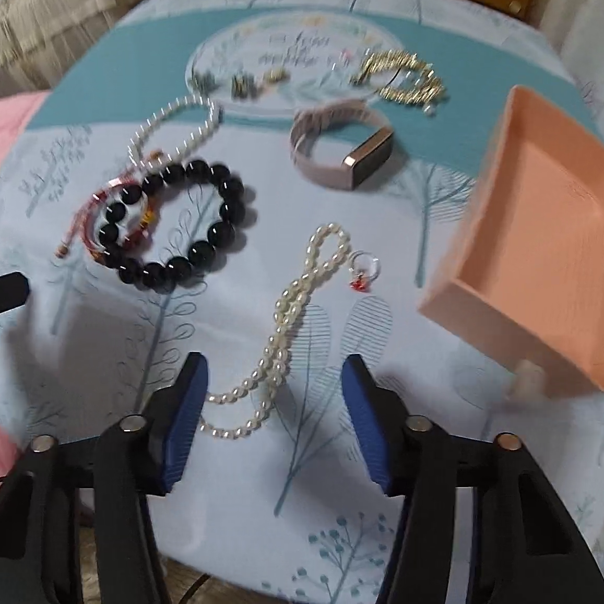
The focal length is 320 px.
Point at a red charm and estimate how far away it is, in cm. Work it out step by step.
Pixel: (363, 272)
Endpoints: (364, 251), (364, 292)
Span in the image = 292 - 251 = 41 px
Actual span ≈ 2.2 cm
Depth = focal length · actual span / span in the image = 320 · 2.2 / 41 = 17.2 cm
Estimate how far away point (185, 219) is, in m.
0.192
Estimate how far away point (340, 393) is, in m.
0.148
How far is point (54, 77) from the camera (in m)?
1.050
